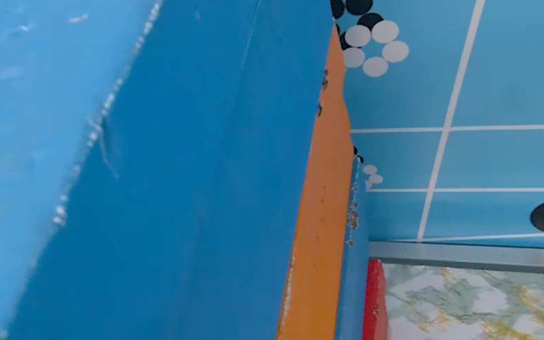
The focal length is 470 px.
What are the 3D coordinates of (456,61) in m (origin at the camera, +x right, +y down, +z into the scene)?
(0.139, -0.079, 0.434)

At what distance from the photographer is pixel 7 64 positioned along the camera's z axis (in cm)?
11.9

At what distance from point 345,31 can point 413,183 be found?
0.627ft

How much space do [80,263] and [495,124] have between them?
17.94 inches

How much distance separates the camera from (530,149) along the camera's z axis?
1.620ft

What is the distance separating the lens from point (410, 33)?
42.0 centimetres

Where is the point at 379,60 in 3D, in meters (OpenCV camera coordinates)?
(0.084, -0.085, 0.441)

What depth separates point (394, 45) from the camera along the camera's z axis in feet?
1.410

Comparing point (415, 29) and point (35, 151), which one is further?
point (415, 29)

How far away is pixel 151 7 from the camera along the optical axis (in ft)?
0.367

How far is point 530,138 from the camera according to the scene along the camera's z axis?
19.09 inches

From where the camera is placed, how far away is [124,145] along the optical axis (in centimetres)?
9.6

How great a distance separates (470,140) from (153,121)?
436 millimetres

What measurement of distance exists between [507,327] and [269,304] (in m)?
0.421

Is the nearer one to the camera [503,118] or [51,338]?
[51,338]

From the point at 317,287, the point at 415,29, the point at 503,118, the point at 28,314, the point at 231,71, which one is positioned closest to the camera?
the point at 28,314

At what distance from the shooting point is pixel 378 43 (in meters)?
0.429

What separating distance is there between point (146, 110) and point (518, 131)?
0.441 metres

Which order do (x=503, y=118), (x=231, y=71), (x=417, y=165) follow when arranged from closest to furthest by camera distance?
(x=231, y=71)
(x=503, y=118)
(x=417, y=165)

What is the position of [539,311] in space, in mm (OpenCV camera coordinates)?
(251, 133, 529)

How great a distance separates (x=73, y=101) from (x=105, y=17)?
0.031 meters

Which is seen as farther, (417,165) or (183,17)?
(417,165)

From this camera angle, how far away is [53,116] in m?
0.094
